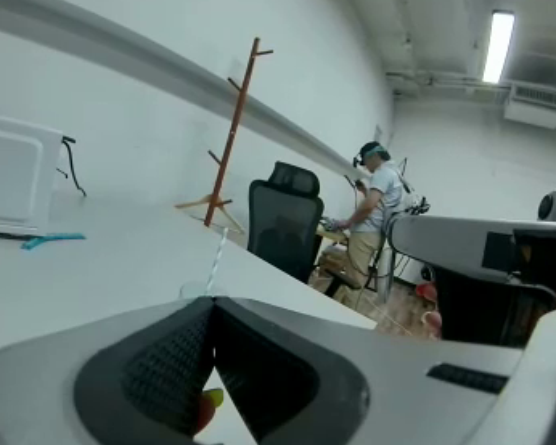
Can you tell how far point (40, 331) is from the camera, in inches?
8.5 inches
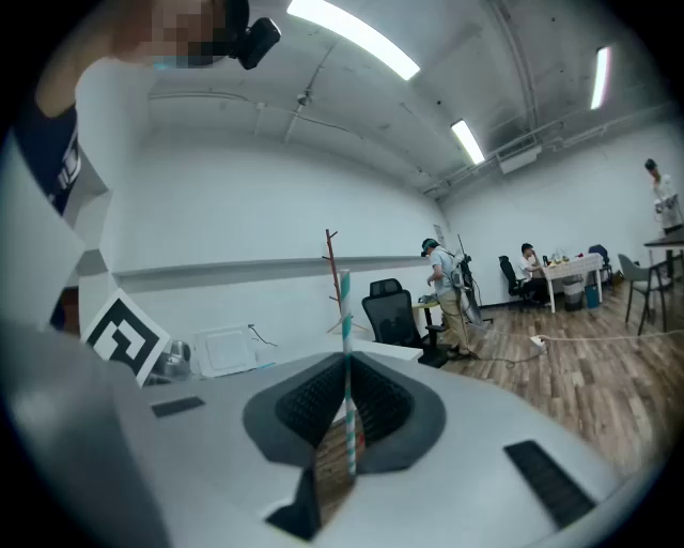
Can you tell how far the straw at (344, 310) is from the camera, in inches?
4.2 inches
